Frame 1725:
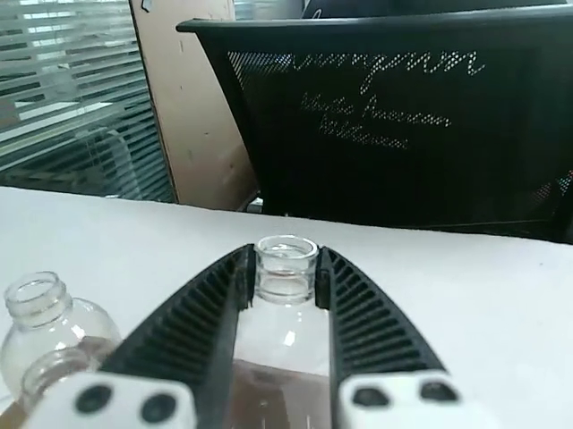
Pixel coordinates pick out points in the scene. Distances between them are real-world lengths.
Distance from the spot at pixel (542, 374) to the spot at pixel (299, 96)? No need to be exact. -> Somewhere around 0.36 metres.
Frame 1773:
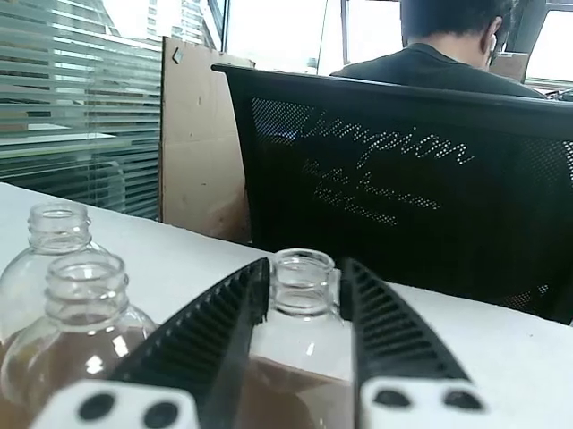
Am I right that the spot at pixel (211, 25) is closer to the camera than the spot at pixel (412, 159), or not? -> No.
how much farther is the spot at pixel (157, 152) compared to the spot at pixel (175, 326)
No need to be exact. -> The spot at pixel (157, 152) is 1.10 metres farther back.
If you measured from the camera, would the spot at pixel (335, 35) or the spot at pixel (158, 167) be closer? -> Pretty sure it's the spot at pixel (158, 167).
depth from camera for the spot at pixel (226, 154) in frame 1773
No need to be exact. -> The spot at pixel (226, 154) in frame 1773 sits about 1.52 metres away.
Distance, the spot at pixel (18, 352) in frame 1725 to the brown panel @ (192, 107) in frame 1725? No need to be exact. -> Somewhere around 1.24 metres.
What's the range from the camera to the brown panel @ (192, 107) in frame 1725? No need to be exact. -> It's roughly 1.30 metres from the lens.
